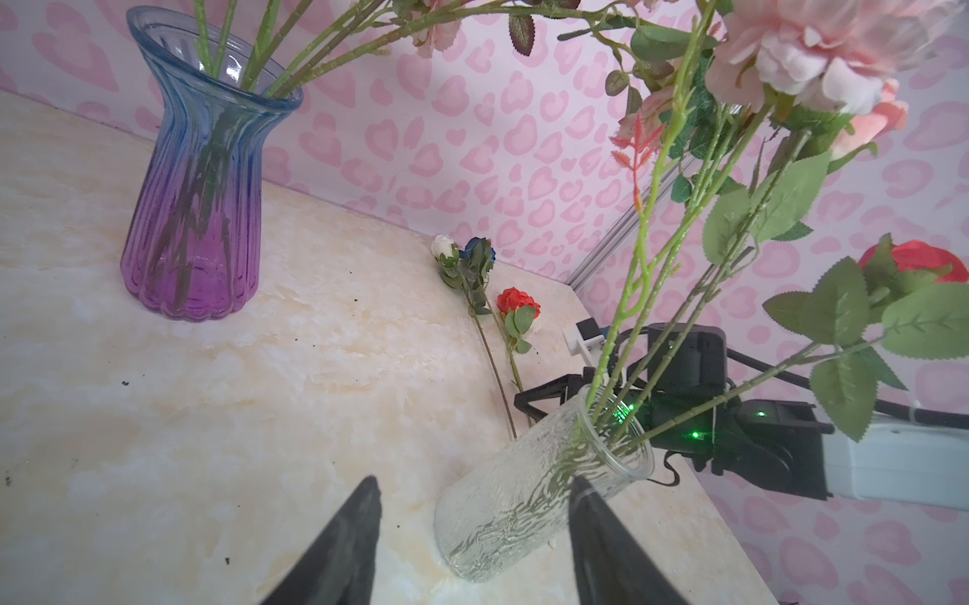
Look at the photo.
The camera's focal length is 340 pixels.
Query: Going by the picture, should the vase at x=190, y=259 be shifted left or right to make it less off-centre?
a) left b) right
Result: b
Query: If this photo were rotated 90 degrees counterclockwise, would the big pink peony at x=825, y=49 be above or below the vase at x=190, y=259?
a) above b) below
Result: a
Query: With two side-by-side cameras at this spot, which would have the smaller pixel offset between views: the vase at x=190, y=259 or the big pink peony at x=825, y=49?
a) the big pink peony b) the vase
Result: b
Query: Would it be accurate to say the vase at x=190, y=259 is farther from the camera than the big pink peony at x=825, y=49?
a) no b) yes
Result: b
